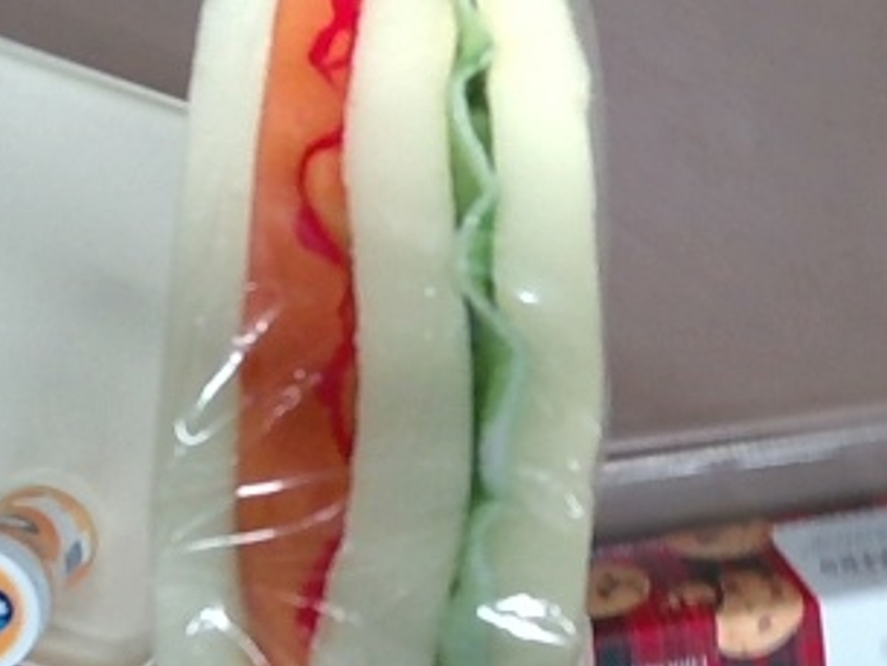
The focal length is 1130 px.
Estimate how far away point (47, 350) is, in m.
0.502
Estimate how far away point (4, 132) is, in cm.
49.1
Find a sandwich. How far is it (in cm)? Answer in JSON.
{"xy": [385, 396], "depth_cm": 12.4}
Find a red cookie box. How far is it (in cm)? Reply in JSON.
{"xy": [882, 597], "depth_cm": 41.5}
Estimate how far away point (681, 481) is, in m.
0.522
